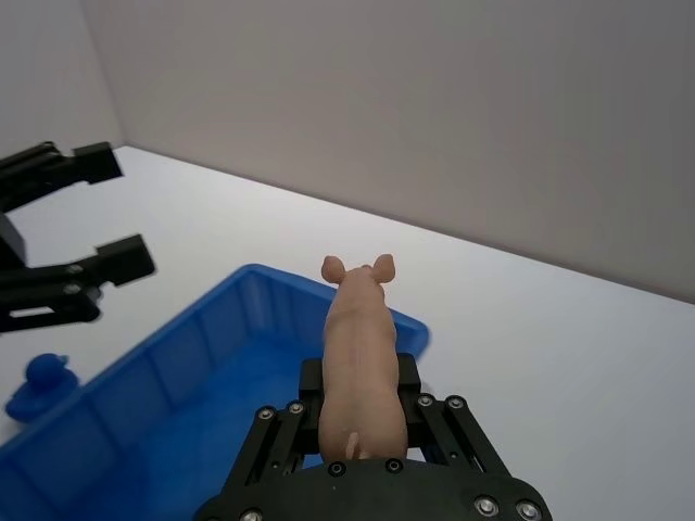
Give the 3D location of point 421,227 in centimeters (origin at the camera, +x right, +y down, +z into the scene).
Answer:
(10.1, -4.4, 56.5)

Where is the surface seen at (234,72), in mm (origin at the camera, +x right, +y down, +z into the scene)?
(-158, -269, 604)

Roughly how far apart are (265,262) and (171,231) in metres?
0.159

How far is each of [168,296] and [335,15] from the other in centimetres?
36.7

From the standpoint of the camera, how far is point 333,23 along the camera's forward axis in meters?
0.487

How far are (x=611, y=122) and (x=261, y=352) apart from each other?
0.384 meters

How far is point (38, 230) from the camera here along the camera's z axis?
1.948ft

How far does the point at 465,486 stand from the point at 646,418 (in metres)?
0.300

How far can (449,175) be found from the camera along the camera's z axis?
507 millimetres

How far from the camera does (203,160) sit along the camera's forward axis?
744 mm

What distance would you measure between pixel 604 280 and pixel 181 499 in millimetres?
445

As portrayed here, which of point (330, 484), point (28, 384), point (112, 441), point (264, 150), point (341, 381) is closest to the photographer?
point (330, 484)

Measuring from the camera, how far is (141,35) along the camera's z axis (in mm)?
670

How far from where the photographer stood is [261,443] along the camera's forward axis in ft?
0.450

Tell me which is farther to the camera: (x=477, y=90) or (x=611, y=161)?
(x=477, y=90)

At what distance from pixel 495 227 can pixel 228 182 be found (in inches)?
16.44

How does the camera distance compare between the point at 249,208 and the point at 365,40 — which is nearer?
the point at 365,40

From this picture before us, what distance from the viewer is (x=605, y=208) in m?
0.430

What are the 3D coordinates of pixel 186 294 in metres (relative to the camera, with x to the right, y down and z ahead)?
(-0.176, 0.037, 0.472)

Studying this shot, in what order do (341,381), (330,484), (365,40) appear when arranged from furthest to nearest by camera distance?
(365,40) → (341,381) → (330,484)

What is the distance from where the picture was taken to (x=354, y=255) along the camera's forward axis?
51.5 cm

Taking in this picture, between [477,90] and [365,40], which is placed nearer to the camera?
[477,90]

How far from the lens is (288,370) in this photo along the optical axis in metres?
0.369
